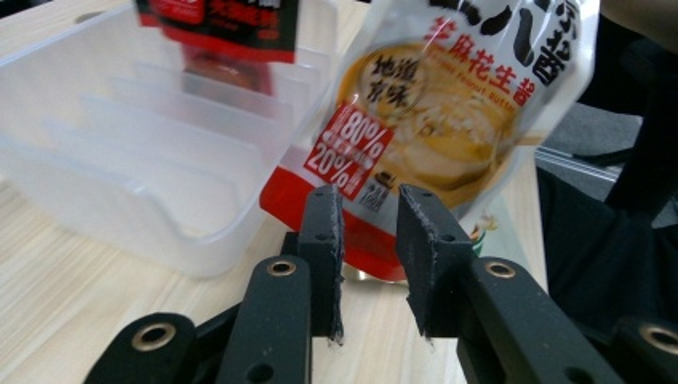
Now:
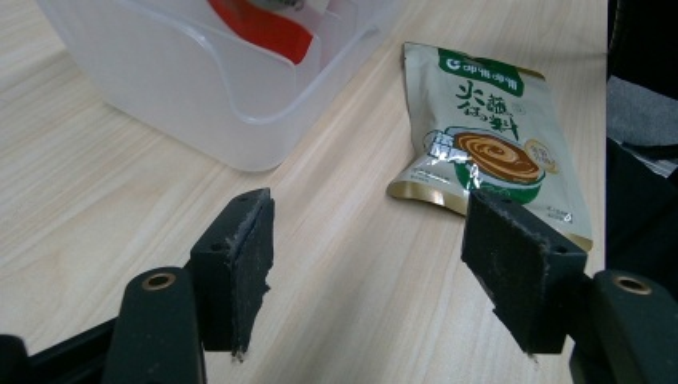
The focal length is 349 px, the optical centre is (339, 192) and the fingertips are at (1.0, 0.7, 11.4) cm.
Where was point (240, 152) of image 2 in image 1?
[194, 264]
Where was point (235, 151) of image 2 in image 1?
[189, 263]
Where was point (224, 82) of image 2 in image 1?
[167, 218]
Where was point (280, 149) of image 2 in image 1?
[232, 255]
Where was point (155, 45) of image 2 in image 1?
[99, 192]
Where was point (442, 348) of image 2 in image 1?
out of view
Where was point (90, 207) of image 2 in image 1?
[47, 340]
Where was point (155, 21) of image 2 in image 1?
[96, 178]
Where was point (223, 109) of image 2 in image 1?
[170, 236]
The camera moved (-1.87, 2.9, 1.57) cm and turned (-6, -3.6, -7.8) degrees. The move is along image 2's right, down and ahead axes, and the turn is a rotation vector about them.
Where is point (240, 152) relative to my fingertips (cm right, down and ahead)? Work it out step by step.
Same point in image 1: (194, 264)
Lens distortion: small
Without the rotation = (194, 264) rotated by (6, 3.6, 7.8) degrees = (215, 207)
Shift in y = 207 - 152 = 55 px
Pixels from centre = 207 - 192 = 15 px
Depth = (focal length * move down - pixels from centre * move ahead) / shift = (349 * 2.9 - 15 * 1.57) / 55 = (1012.1 - 23.55) / 55 = 988.55 / 55 = 18.0 cm
Right of the camera = (x - centre x) * depth / focal length = (240 - 339) * 18.0 / 349 = -5.1 cm
Down from the camera = (y - centre y) * depth / focal length = (152 - 192) * 18.0 / 349 = -2.1 cm
Offset = (right, down, depth) - fingertips = (-5.1, -2.1, 18.0) - (1.0, 0.7, 11.4) = (-6.1, -2.8, 6.6) cm
Would the fingertips close on that exact spot? no
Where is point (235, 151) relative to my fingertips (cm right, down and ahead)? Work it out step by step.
Same point in image 1: (189, 263)
Lens distortion: small
Without the rotation = (189, 263) rotated by (6, 3.6, 7.8) degrees = (211, 206)
Shift in y = 206 - 151 = 55 px
Pixels from centre = 206 - 192 = 14 px
Depth = (focal length * move down - pixels from centre * move ahead) / shift = (349 * 2.9 - 14 * 1.57) / 55 = (1012.1 - 21.98) / 55 = 990.12 / 55 = 18.0 cm
Right of the camera = (x - centre x) * depth / focal length = (235 - 339) * 18.0 / 349 = -5.4 cm
Down from the camera = (y - centre y) * depth / focal length = (151 - 192) * 18.0 / 349 = -2.1 cm
Offset = (right, down, depth) - fingertips = (-5.4, -2.1, 18.0) - (1.0, 0.7, 11.4) = (-6.4, -2.8, 6.6) cm
Would the fingertips close on that exact spot? no
